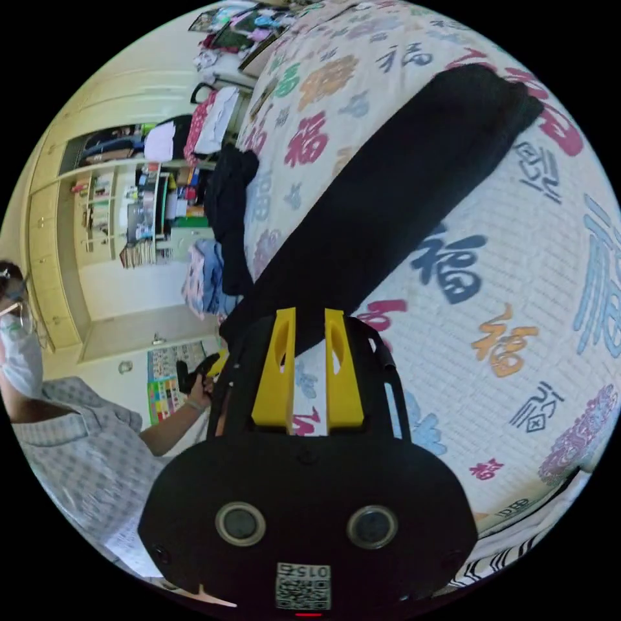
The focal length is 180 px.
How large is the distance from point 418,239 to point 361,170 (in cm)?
11.3

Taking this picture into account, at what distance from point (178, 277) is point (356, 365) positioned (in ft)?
9.044

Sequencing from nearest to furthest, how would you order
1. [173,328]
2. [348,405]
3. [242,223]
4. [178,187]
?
[348,405] < [242,223] < [178,187] < [173,328]

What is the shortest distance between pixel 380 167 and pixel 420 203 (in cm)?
6.7

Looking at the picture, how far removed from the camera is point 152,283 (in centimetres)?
183.9

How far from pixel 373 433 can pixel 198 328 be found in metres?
2.456

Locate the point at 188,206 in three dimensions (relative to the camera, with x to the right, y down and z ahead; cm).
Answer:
(-139.2, -122.9, 156.1)

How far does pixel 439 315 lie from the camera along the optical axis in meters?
0.162

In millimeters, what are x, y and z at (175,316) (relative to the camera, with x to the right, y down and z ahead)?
(-1839, 3, 2064)

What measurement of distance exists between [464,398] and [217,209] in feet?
2.098

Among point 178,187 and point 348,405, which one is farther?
point 178,187

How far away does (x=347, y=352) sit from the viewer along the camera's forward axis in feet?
0.286

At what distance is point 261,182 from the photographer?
37.2cm

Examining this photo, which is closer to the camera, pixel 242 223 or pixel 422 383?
pixel 422 383

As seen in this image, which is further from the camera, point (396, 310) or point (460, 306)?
point (396, 310)

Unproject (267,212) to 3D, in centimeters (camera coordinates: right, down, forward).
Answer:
(-10.1, -23.2, 36.6)

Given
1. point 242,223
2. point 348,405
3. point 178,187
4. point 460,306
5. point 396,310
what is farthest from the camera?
point 178,187

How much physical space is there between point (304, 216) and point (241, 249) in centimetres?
24.6

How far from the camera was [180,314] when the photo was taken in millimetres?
2139

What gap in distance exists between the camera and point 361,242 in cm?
20.1

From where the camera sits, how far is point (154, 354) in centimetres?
151.2

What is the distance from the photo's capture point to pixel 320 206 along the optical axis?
0.232 m

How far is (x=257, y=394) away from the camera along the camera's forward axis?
68 mm
